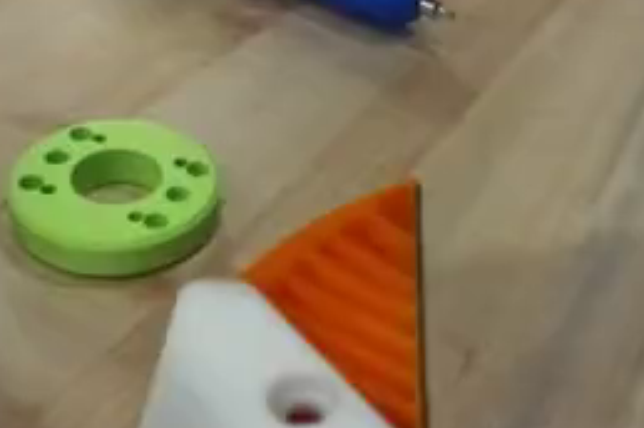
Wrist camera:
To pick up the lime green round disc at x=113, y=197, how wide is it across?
It's about 8.4 cm across.
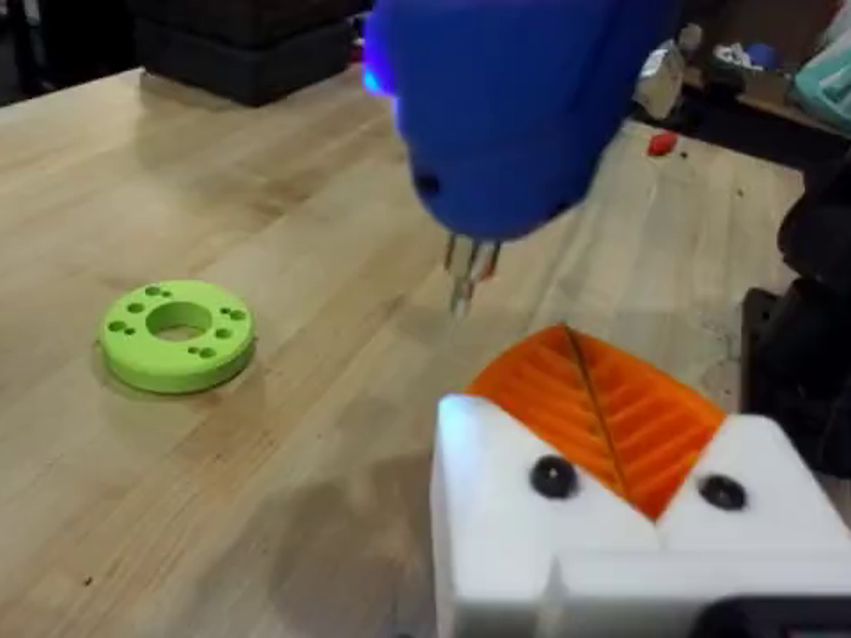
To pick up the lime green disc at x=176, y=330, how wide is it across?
It's about 8.6 cm across.
